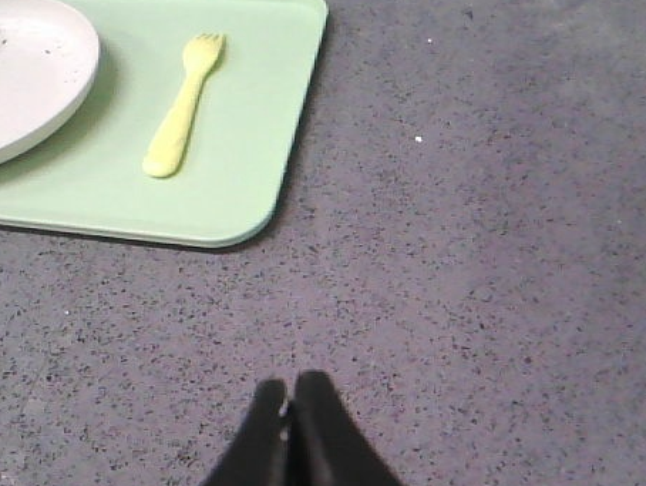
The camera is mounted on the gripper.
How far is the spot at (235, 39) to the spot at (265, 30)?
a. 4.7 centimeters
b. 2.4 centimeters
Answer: b.
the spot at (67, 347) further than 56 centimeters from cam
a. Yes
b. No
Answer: b.
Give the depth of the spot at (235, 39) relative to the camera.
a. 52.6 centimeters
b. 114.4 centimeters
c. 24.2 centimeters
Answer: a.
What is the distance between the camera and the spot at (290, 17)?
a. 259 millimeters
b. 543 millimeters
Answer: b.
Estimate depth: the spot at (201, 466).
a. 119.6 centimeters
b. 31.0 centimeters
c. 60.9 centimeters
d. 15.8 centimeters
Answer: b.
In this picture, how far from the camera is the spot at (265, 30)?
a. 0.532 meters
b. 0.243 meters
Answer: a.
